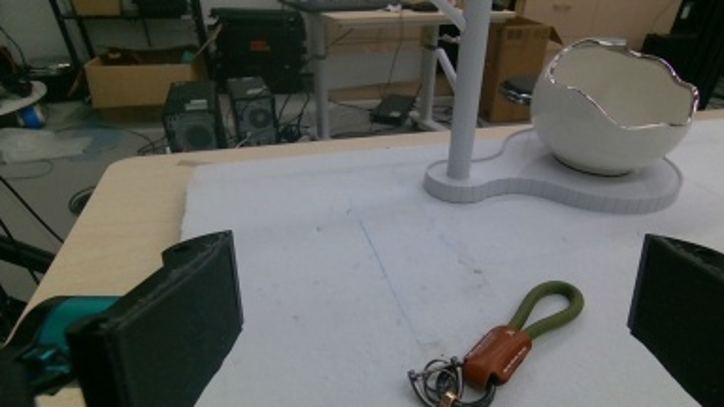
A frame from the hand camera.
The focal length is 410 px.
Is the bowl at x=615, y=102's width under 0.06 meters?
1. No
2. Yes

1. No

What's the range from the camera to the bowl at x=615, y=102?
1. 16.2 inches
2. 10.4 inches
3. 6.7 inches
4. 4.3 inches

1. 16.2 inches

